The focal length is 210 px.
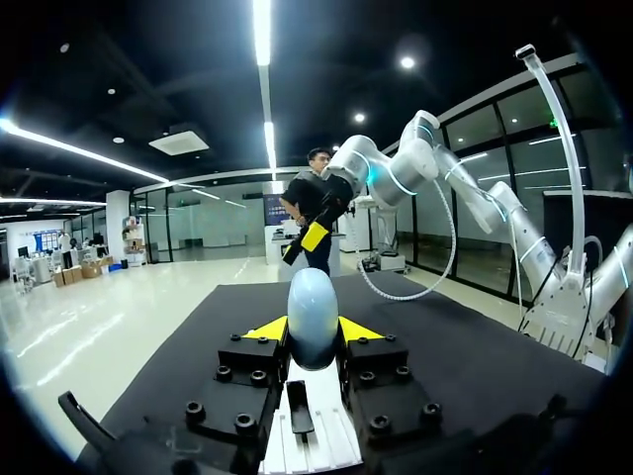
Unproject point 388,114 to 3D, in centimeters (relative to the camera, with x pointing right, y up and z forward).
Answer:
(115.4, 215.3, 293.2)

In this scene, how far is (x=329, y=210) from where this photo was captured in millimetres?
324

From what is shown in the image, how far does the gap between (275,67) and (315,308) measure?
8.872 ft

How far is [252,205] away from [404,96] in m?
4.095

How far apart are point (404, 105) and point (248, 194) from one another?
4.014 metres

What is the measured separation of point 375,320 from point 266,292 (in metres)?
0.368

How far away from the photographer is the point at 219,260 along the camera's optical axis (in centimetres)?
459.7

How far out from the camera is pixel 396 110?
2773 millimetres

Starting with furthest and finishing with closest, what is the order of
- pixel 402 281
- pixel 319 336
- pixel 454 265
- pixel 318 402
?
1. pixel 454 265
2. pixel 402 281
3. pixel 318 402
4. pixel 319 336

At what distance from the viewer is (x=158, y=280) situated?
2948 mm

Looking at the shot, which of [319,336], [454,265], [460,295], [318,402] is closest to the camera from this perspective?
[319,336]

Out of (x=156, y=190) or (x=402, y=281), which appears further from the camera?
(x=156, y=190)

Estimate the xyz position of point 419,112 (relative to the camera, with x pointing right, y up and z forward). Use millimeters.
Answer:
(351, 455, 571)

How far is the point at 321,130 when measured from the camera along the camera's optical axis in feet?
11.725

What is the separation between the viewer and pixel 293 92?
2.336m

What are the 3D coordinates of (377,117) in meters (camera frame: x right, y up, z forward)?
(0.991, 2.151, 3.066)

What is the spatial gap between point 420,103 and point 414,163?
320.5 cm

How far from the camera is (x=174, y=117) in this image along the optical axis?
2.243 m

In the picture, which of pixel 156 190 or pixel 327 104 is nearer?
pixel 327 104

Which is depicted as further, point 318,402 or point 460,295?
point 460,295

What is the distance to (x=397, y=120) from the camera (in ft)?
10.161

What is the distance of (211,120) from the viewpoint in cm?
267.6

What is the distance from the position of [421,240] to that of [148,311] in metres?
4.329
